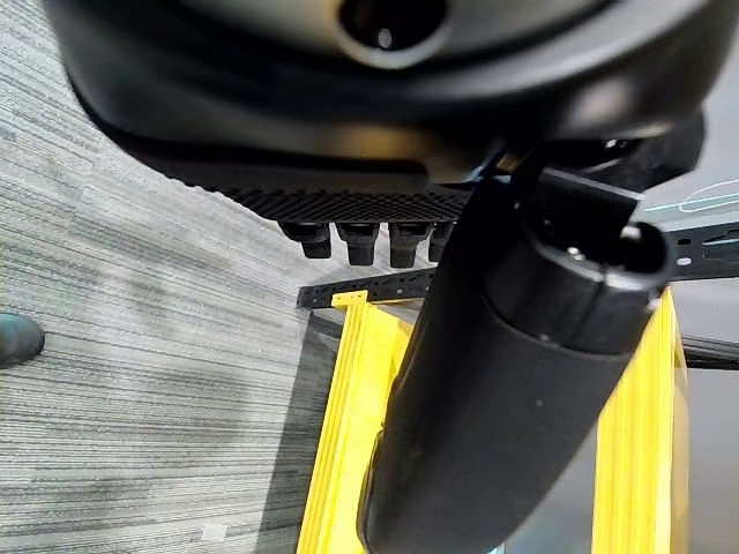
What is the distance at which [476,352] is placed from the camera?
0.243 ft

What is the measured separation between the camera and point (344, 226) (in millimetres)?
174

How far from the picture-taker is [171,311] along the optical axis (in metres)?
0.579

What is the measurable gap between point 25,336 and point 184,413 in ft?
0.786

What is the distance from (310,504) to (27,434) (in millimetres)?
394

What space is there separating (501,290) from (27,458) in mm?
664

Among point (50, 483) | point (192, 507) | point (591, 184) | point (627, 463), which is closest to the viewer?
point (591, 184)

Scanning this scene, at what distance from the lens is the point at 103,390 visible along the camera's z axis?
20.23 inches

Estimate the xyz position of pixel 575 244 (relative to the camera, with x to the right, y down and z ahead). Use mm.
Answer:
(34, -8, 63)

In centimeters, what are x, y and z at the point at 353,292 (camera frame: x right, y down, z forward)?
(-5.8, 0.3, 63.3)

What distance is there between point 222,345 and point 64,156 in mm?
363

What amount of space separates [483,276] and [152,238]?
2.106ft

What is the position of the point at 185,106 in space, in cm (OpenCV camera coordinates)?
(-2.8, -2.6, 5.0)

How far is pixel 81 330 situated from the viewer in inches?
19.61

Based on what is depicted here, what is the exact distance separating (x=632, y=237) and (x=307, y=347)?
73.3 centimetres

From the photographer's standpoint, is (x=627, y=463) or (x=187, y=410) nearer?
(x=627, y=463)

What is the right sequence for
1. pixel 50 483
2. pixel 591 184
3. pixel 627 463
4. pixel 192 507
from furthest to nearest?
pixel 192 507 > pixel 50 483 > pixel 627 463 > pixel 591 184

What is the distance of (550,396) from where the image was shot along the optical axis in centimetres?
7.2

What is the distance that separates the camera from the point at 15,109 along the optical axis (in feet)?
1.535

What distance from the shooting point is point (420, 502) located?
9.6cm

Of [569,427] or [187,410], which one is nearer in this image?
[569,427]

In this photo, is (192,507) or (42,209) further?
(192,507)

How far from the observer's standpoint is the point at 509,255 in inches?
2.56
